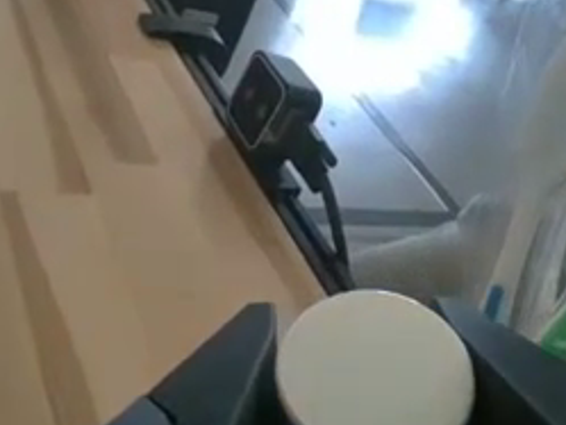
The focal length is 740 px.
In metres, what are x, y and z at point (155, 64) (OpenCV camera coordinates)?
(-0.082, -0.095, 0.473)

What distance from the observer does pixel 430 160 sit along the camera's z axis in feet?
8.273

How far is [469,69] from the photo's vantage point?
11.362ft

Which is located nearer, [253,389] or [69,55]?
[253,389]

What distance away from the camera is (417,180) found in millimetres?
2356

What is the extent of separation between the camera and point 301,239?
0.385 metres

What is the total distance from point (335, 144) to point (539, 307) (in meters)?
2.151

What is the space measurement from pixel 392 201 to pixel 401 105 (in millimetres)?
728

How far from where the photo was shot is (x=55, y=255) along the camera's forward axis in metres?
0.308

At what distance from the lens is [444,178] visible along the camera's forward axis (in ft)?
8.035

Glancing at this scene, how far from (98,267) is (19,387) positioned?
0.235ft

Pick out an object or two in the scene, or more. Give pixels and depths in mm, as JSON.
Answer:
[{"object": "white-capped teal tube", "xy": [367, 403], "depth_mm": 83}]

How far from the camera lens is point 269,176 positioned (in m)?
0.411

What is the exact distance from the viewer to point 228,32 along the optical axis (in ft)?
2.822

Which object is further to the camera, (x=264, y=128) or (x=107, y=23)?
(x=107, y=23)

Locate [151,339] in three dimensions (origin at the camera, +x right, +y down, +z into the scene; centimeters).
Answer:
(-5.2, 5.0, 29.3)

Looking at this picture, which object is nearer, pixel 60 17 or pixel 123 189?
pixel 123 189

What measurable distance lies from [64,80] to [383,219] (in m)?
1.723
